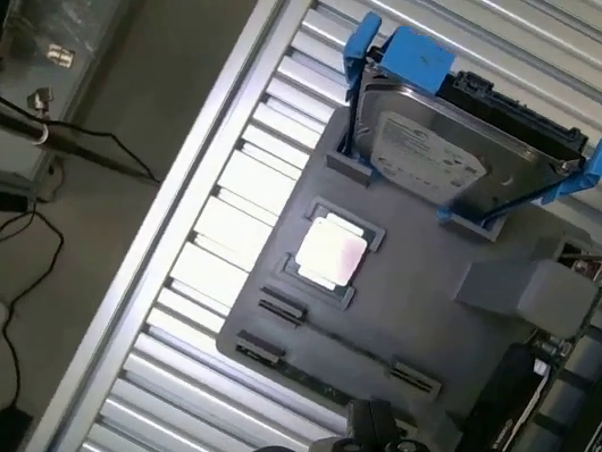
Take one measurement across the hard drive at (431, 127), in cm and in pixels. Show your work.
True size ≈ 9.8 cm
Opposite edges: (360, 92), (549, 186)
Apparent size = √((549 - 360)² + (186 - 92)²) = 211 px
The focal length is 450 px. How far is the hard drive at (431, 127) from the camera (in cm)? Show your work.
Distance = focal length · true size / apparent size = 450 · 9.8 / 211 = 20.9 cm
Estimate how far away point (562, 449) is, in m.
0.33
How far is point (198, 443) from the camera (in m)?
0.35
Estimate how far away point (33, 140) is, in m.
0.41
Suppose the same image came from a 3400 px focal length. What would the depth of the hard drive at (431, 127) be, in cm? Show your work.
Distance = focal length · true size / apparent size = 3400 · 9.8 / 211 = 157.9 cm
